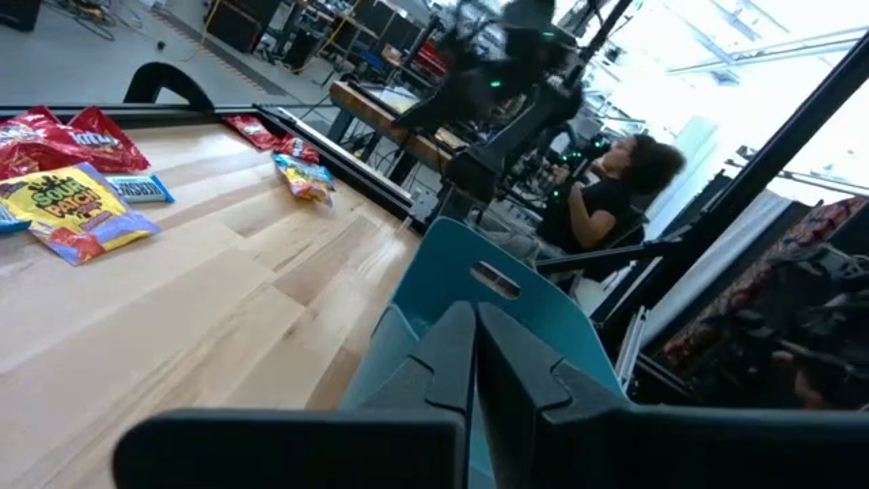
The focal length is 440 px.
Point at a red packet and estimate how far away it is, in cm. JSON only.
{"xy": [249, 127], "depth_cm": 67.8}
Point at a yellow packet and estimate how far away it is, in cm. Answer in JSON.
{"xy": [86, 224], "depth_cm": 32.2}
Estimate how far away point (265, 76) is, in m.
4.895
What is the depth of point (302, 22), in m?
5.285
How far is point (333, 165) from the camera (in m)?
0.757
